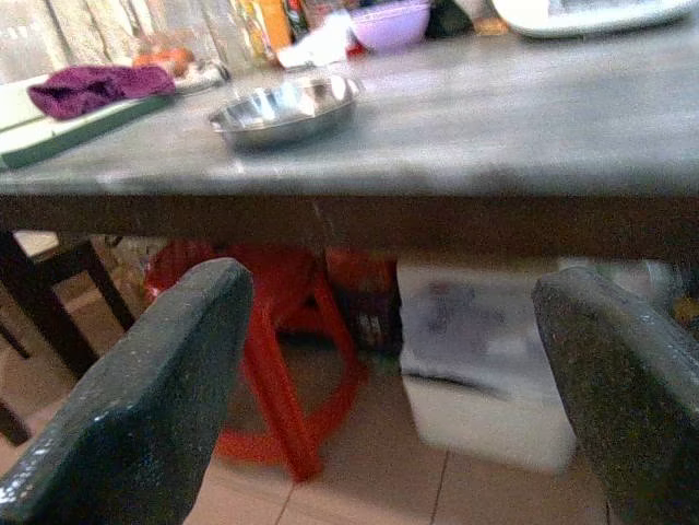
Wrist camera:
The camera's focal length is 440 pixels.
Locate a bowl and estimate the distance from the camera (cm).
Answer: (286, 108), 48 cm
